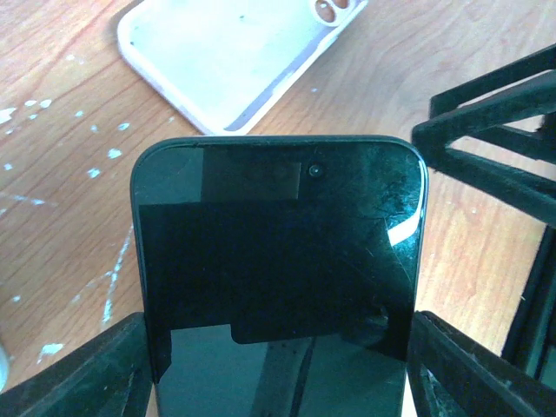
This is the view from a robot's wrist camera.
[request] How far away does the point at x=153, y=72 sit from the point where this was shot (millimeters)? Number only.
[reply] 160
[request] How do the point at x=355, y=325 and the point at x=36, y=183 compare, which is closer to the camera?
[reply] point at x=355, y=325
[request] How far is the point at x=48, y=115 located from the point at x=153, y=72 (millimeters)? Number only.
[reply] 49
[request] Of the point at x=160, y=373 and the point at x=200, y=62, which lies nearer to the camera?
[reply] point at x=160, y=373
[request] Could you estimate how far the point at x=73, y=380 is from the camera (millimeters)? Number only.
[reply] 61
